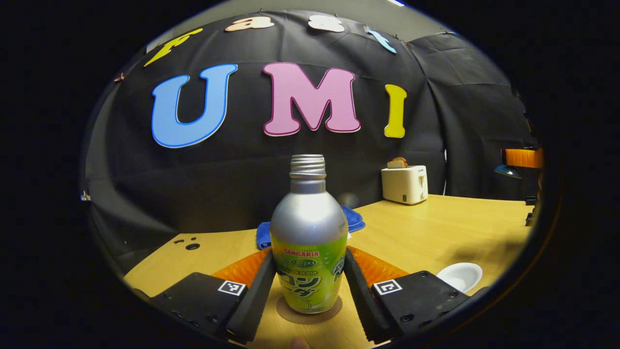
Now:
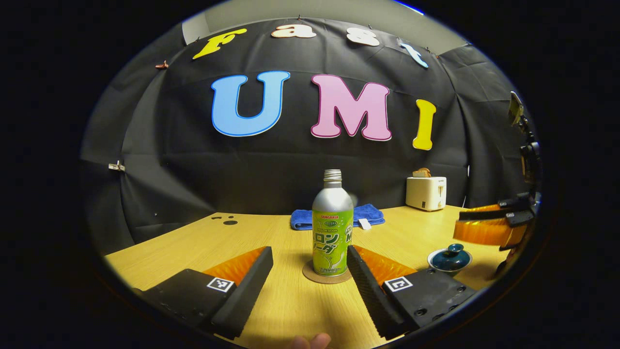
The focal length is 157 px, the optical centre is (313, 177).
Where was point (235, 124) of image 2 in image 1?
[175, 132]
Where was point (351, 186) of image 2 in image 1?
hidden
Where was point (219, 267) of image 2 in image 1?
on the gripper
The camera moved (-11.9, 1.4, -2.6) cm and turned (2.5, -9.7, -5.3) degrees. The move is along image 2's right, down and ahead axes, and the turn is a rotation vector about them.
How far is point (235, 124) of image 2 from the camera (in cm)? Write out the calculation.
Match in image 1: (175, 132)
Lens distortion: too large to triangulate
Estimated depth ≈ 49.8 cm
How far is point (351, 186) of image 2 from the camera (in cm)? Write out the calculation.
Match in image 1: hidden, so can't triangulate
Estimated depth ≈ 62.4 cm
